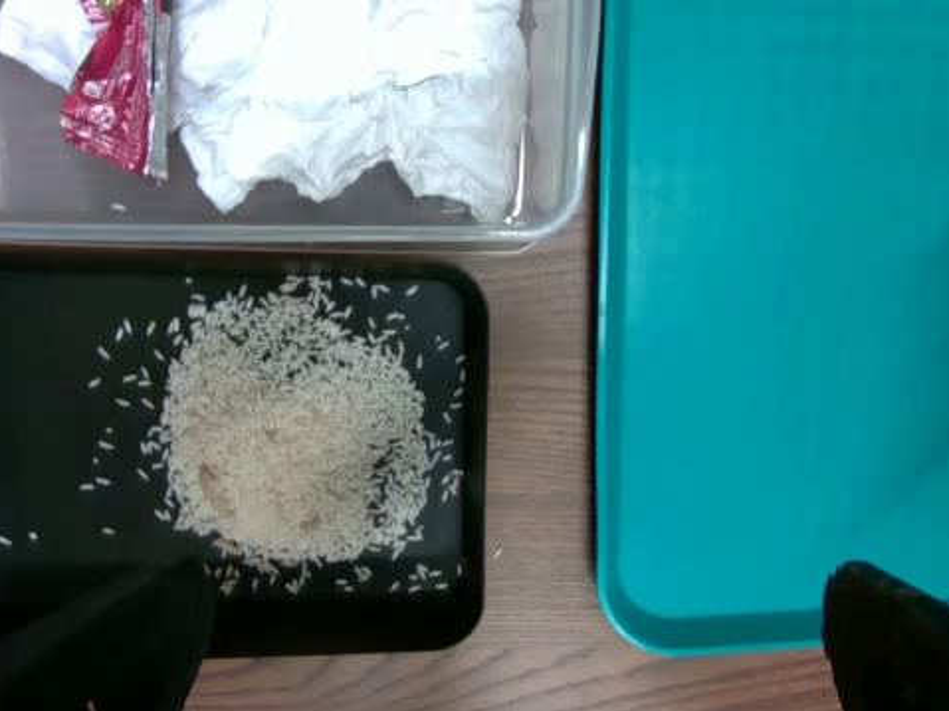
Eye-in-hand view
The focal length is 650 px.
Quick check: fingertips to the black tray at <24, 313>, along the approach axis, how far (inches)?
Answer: Roughly 8.3 inches.
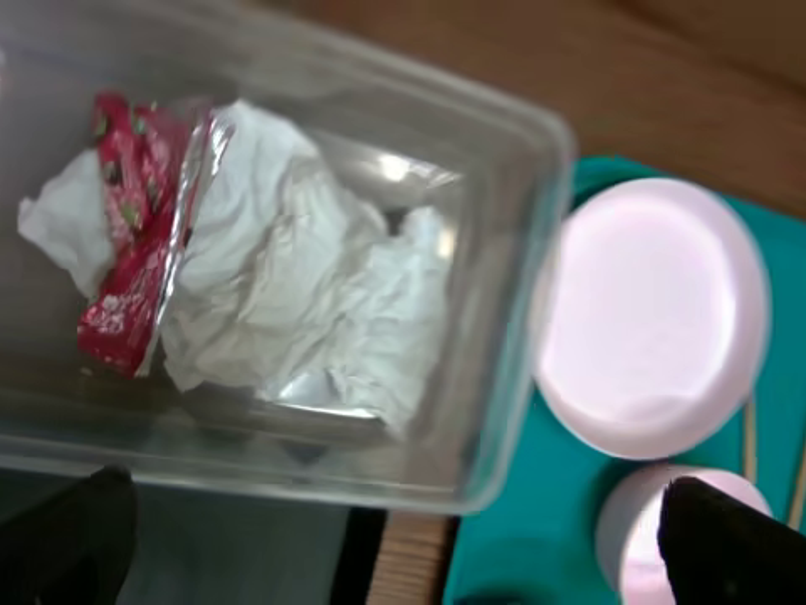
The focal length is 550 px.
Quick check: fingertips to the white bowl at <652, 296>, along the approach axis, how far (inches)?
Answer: Roughly 10.7 inches.
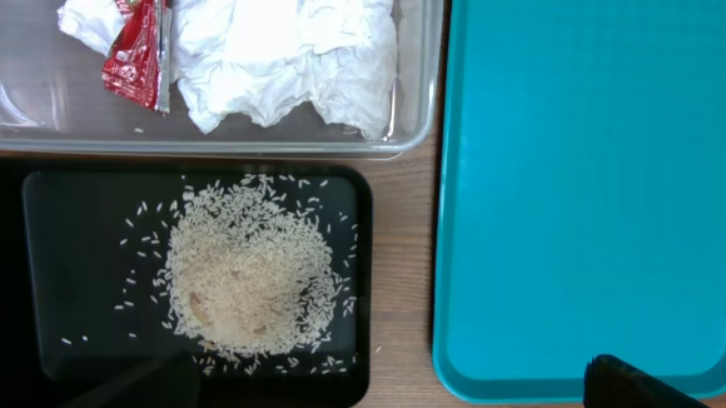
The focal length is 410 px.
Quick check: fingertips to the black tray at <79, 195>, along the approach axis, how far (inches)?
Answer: Roughly 8.3 inches.
